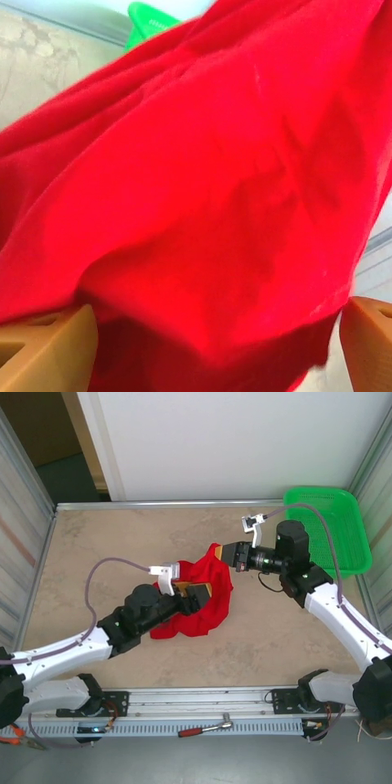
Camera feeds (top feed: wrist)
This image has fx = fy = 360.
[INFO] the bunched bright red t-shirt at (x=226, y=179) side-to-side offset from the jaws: Right by 2 mm
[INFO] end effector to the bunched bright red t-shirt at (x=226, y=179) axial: 10 mm
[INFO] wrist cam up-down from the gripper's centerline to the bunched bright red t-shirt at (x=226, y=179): Up by 35 mm
